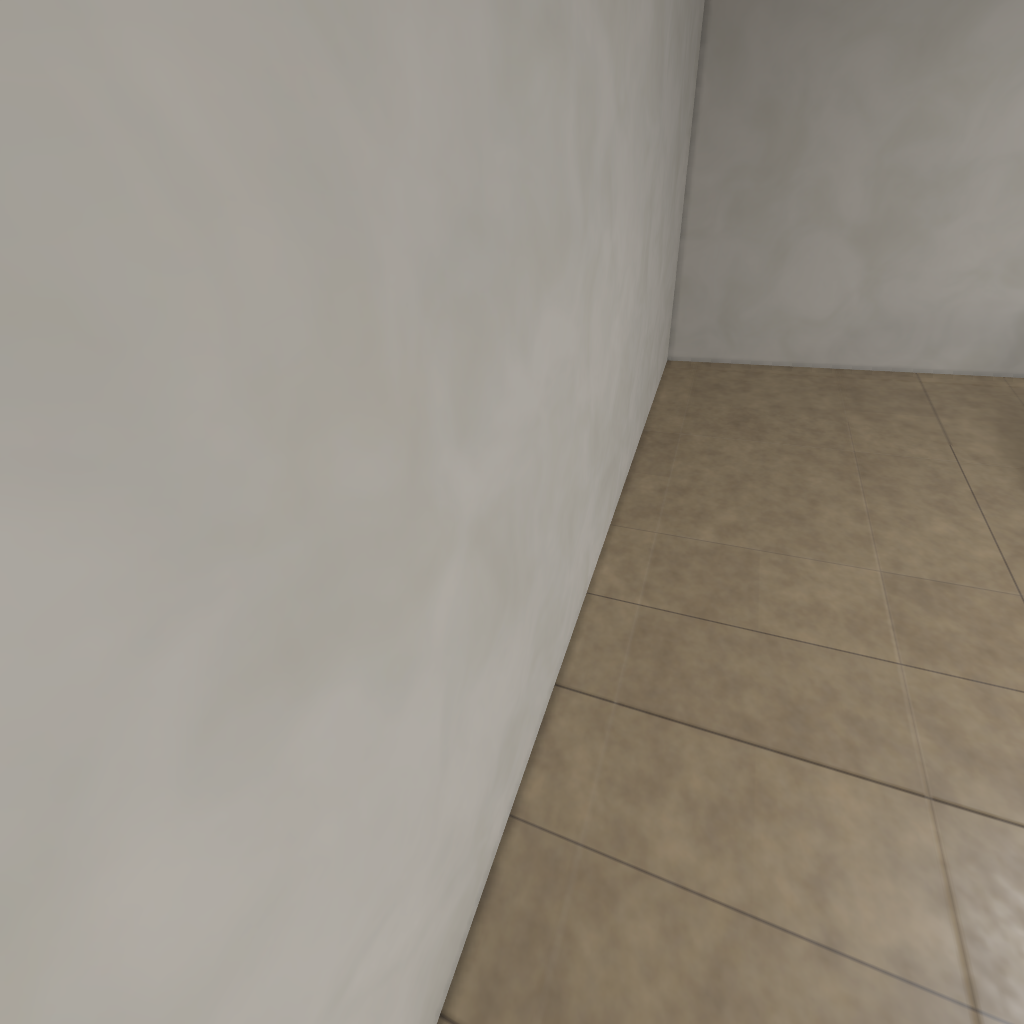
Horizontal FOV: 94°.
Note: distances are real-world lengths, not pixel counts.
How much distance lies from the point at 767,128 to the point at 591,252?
2.577 m

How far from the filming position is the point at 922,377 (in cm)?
340.6

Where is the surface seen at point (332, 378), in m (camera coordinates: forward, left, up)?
(0.540, 0.204, 0.152)

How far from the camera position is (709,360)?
3.948m

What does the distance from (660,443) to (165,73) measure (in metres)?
3.074

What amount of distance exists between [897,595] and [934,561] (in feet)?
1.043

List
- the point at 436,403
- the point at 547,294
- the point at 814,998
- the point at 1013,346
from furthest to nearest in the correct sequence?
the point at 1013,346 > the point at 814,998 > the point at 547,294 > the point at 436,403

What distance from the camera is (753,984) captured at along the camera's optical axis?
1.247 m

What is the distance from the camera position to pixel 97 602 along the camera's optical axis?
35.7 cm

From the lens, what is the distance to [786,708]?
176.9cm

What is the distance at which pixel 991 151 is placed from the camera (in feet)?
8.731

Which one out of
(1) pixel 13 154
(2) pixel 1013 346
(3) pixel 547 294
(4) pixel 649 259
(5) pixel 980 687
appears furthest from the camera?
(2) pixel 1013 346

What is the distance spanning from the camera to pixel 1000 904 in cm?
130.8

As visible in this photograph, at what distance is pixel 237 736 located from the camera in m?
0.498

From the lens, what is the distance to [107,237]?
0.326 meters

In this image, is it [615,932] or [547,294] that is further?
[615,932]

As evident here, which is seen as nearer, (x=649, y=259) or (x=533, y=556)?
(x=533, y=556)

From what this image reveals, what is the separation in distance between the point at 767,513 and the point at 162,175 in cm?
275.0

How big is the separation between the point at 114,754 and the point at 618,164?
188.2 centimetres

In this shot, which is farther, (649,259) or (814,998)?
(649,259)

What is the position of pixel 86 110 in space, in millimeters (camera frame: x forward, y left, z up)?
(305, 274, 258)

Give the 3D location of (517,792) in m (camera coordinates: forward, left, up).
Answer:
(1.657, -0.019, -0.979)

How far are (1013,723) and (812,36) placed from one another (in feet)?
11.534
